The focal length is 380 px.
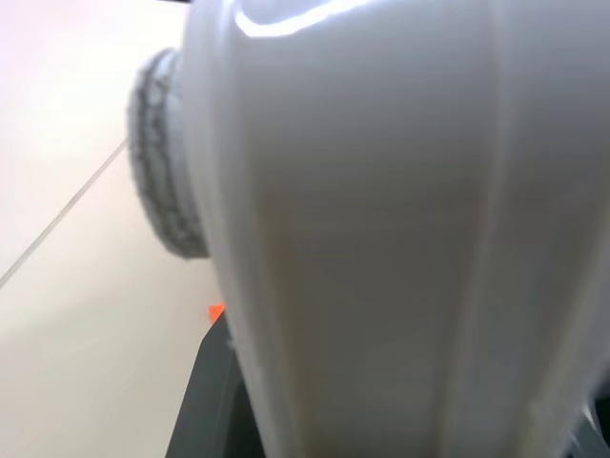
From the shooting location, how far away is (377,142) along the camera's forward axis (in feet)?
0.151

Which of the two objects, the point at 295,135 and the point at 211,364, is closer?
the point at 295,135

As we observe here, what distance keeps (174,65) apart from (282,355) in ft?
0.136

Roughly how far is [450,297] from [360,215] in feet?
0.057

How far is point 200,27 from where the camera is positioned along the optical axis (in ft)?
0.136

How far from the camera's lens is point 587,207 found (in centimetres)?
4.5

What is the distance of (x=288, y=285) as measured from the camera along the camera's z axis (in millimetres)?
52

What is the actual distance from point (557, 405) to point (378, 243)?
0.130 ft

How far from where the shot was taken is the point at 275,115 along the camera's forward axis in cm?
4.5

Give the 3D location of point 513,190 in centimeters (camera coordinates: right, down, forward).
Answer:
(2.6, -0.5, 4.7)

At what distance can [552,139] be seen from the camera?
0.045m

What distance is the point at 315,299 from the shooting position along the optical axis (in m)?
0.052

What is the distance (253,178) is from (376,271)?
0.067 feet

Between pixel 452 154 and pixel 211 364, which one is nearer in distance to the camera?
pixel 452 154

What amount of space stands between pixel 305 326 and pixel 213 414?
0.021m

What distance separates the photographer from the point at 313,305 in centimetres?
5.2

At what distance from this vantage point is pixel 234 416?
59 millimetres

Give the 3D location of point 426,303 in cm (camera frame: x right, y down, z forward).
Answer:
(1.7, 1.0, 5.2)

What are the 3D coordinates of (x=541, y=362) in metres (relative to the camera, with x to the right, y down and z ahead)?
(0.035, 0.020, 0.055)

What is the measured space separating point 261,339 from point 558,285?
0.138 feet
